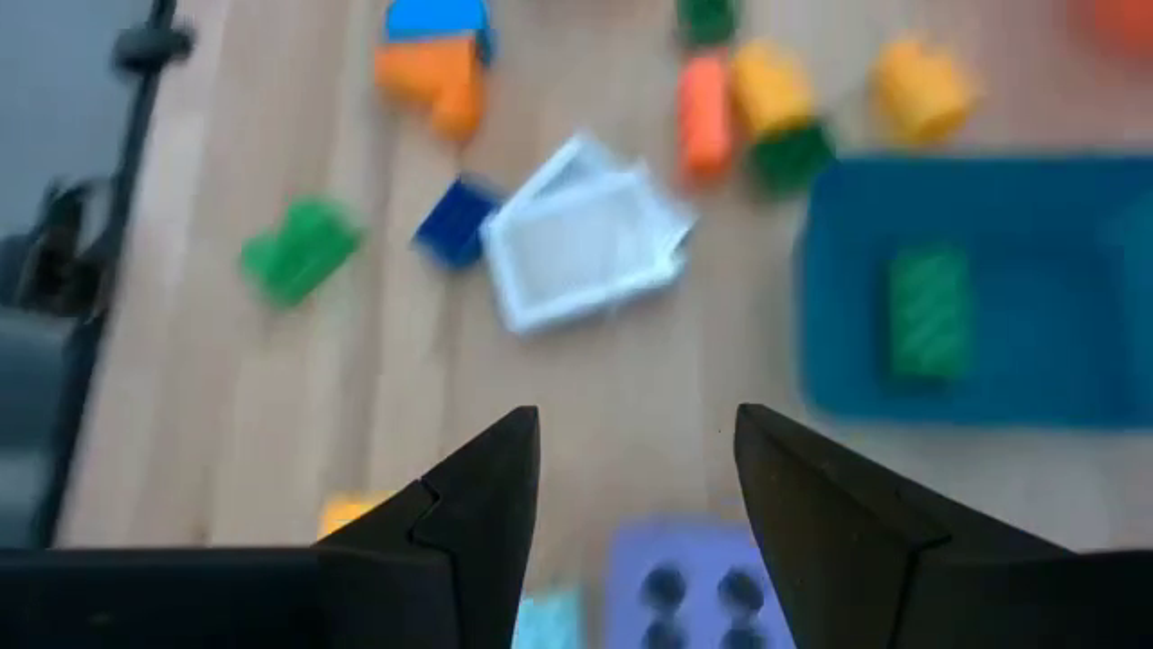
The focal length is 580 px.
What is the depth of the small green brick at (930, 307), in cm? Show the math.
Physical size ≈ 7.0 cm
Endpoints: (930, 246), (930, 379)
Apparent size = 379 − 246 = 133 px
Distance from the camera = focal length × physical size ÷ apparent size = 580 × 7.0 ÷ 133 = 30.5 cm
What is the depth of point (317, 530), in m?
0.318
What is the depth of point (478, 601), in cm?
6.6
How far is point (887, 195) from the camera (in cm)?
29.5
